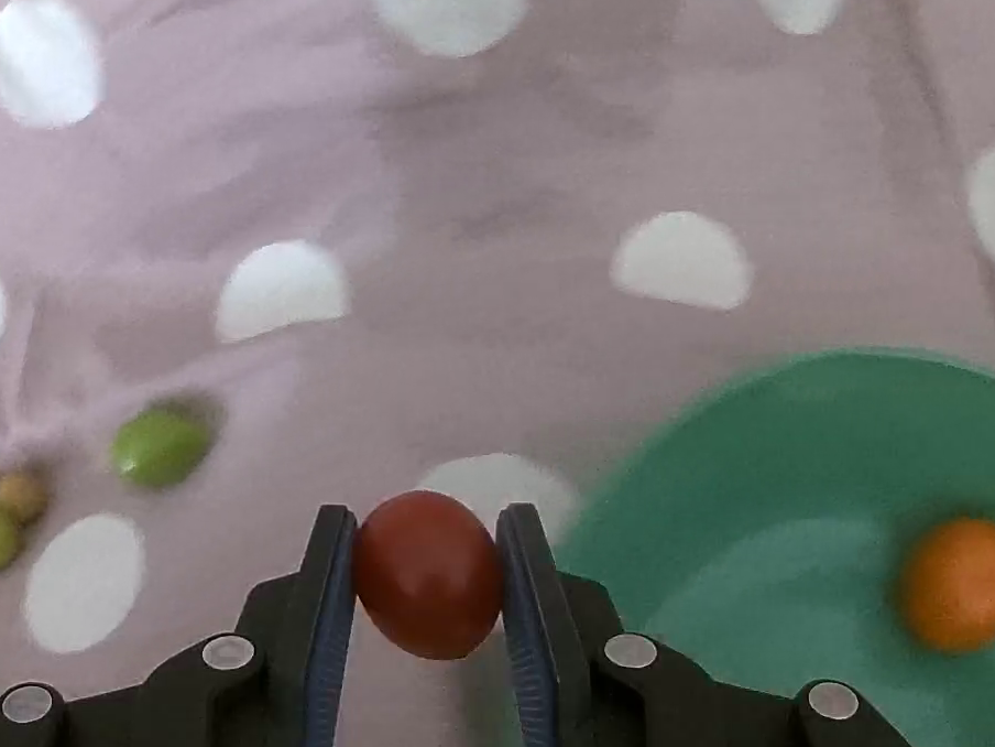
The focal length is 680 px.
Query: open gripper how much for the darker red tomato at [429, 581] (cm)?
Result: It's about 2.9 centimeters across.
Query: Based on this photo, what's the distance between the green fruit at [160, 446] and the darker red tomato at [429, 581] (cm)?
Result: The distance is about 21.4 centimeters.
Query: distance from the green bowl at [753, 540] to the orange fruit at [968, 575] (cm)?
Result: They're about 7.8 centimeters apart.
Query: Please identify which of the green bowl and the green fruit at [160, 446] is nearest the camera.
Result: The green bowl sits closer.
